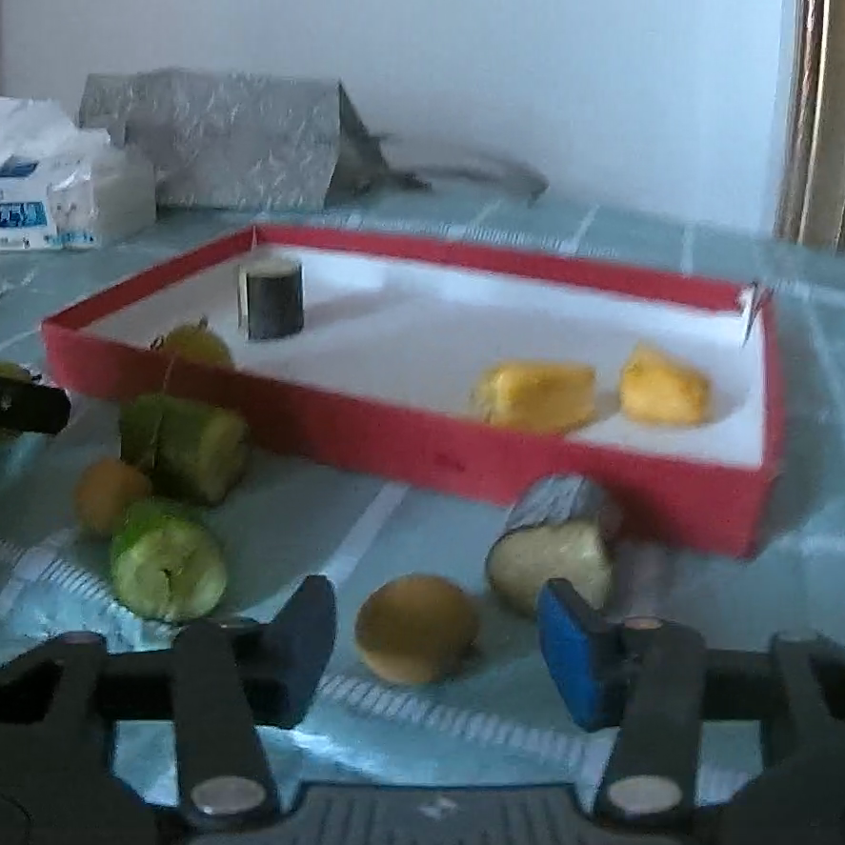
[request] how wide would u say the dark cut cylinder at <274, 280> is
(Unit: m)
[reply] 0.034 m
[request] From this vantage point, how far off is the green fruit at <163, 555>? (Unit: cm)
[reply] 18.2 cm
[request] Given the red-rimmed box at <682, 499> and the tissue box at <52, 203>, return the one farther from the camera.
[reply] The tissue box
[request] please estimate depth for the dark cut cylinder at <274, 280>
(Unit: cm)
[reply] 34.6 cm
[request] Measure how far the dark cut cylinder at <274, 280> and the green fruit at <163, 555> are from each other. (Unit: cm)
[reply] 19.6 cm
